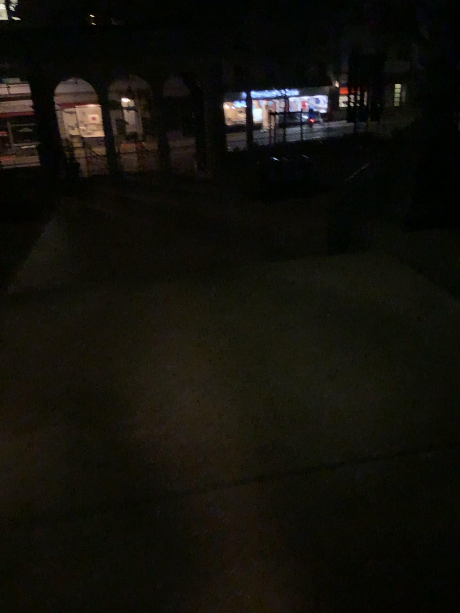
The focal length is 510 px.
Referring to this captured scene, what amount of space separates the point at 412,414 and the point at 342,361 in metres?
0.55

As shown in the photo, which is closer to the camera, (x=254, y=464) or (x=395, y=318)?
(x=254, y=464)

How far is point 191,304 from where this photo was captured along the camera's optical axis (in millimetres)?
3643

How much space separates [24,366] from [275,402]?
1.50 metres

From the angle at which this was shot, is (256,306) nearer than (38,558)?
No

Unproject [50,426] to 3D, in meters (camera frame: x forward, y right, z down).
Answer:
(2.42, -0.85, 0.60)

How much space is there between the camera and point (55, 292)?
13.0 ft

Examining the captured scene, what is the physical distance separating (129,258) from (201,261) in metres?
0.69

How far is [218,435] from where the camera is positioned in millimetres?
2299

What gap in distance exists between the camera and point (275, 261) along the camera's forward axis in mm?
4414

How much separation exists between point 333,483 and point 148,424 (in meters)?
0.90

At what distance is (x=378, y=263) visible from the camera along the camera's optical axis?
13.7ft

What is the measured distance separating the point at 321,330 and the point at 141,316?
1221 mm

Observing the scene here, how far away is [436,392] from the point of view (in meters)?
2.50

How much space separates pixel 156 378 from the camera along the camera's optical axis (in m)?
2.77

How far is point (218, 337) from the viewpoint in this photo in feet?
10.4

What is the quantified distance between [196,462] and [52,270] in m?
2.86

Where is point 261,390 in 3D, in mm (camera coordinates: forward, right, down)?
(2617, 165, 465)

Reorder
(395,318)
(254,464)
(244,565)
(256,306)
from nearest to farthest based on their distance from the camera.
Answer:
(244,565) < (254,464) < (395,318) < (256,306)

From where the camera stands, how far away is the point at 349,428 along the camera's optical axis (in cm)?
229

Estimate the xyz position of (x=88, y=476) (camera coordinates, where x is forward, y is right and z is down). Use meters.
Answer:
(2.10, -0.58, 0.73)

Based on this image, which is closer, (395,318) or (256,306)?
(395,318)

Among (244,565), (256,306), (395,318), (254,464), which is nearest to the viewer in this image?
(244,565)
